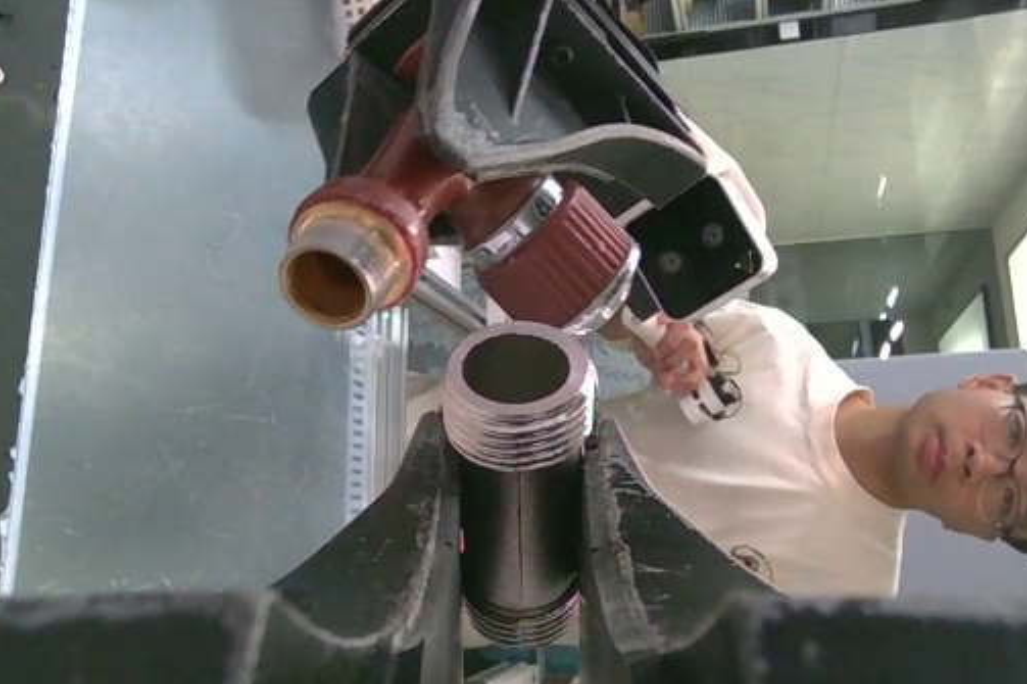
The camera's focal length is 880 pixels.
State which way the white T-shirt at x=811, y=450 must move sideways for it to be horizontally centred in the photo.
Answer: left
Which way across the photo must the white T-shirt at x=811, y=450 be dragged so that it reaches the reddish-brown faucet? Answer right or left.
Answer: left
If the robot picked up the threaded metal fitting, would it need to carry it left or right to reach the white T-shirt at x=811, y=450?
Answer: right
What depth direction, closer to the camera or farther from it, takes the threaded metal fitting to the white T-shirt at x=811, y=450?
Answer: farther
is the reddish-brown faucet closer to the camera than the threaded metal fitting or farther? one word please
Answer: farther
